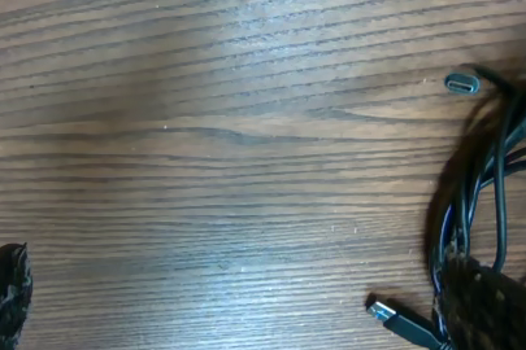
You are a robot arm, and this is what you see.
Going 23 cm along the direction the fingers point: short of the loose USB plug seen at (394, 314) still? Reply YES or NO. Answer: NO
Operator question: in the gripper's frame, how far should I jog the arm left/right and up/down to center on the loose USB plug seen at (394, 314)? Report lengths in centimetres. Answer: 8.7 cm right; 13.1 cm down
